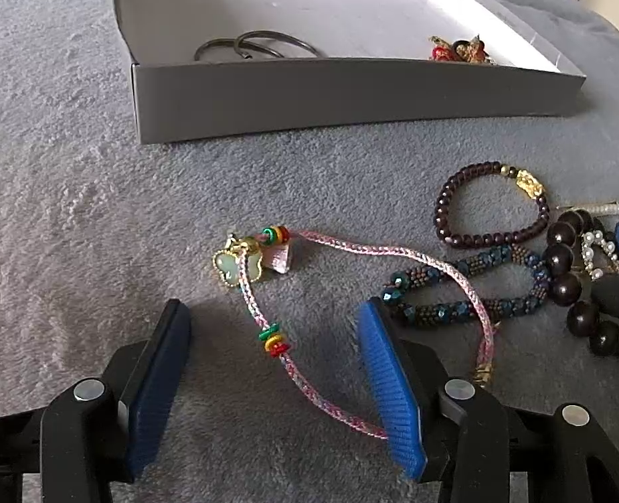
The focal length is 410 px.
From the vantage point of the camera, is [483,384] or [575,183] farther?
[575,183]

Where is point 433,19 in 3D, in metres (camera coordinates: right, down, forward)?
(0.107, -0.188, 0.293)

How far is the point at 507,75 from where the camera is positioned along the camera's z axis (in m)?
0.187

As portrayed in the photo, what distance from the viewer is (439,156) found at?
18.3 centimetres

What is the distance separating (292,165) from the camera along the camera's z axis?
0.157 metres

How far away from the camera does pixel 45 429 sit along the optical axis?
0.200ft

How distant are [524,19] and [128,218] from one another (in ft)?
1.721

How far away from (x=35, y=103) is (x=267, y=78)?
0.355ft

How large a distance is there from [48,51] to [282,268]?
175mm

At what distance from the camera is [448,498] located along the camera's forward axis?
2.23 inches

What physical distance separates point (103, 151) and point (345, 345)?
112mm

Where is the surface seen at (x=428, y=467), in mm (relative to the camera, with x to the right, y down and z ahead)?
(23, 41, 68)

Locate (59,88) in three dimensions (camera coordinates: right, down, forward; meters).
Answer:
(-0.116, -0.074, 0.155)

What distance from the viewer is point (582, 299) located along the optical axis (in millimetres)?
152

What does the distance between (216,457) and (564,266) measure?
5.77 inches

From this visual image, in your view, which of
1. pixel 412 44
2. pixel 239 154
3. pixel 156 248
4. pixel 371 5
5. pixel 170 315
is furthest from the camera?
pixel 371 5

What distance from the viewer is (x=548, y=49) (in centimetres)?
24.9

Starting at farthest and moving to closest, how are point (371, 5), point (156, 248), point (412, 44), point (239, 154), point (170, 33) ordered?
1. point (371, 5)
2. point (412, 44)
3. point (170, 33)
4. point (239, 154)
5. point (156, 248)

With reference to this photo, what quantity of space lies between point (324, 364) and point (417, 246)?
0.193 feet

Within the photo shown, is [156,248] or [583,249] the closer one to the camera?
[156,248]

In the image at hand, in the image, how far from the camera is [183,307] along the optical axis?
108 mm

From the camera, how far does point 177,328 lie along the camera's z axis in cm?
10.2

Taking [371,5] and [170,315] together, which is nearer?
[170,315]
